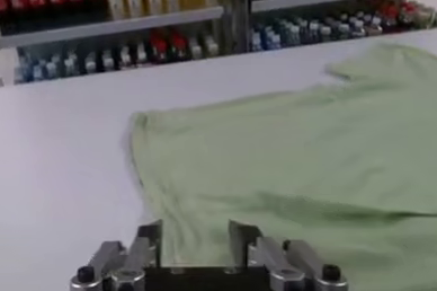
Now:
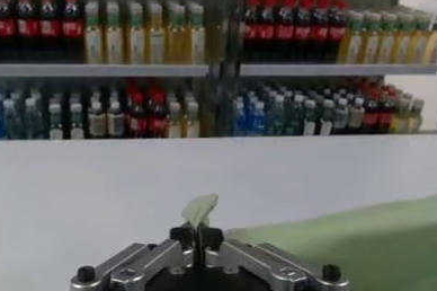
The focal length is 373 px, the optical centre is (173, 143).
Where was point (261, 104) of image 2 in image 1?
[278, 37]
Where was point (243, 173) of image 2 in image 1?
[232, 77]
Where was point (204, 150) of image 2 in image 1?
[203, 67]
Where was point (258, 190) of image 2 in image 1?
[241, 86]
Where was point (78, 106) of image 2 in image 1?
[110, 61]
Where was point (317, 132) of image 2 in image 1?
hidden
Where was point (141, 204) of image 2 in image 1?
[154, 104]
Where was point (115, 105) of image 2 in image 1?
[142, 56]
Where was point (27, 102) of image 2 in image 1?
[66, 63]
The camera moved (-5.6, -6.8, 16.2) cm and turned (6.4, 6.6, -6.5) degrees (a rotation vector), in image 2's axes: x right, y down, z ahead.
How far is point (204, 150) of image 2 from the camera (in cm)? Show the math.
In image 1: (203, 67)
Lens distortion: small
Without the rotation = (203, 67) rotated by (-6.4, -6.6, 6.5) degrees = (166, 111)
Parallax in y = 111 - 150 = -39 px
Pixels from centre = 111 - 143 = -32 px
Depth = (focal length × move down - pixels from centre × move ahead) / parallax = (373 × (-6.8) - (-32) × 16.2) / (-39) = (-2536.4 - (-518.4)) / (-39) = -2018 / (-39) = 51.7 cm
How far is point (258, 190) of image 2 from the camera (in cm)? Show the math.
In image 1: (241, 86)
Lens distortion: small
Without the rotation = (241, 86) rotated by (-6.4, -6.6, 6.5) degrees = (200, 134)
Parallax in x = 200 - 258 = -58 px
Pixels from centre = 200 - 173 = 27 px
Depth = (focal length × move right - pixels from centre × move ahead) / parallax = (373 × (-5.6) - 27 × 16.2) / (-58) = (-2088.8 - 437.4) / (-58) = -2526.2 / (-58) = 43.6 cm
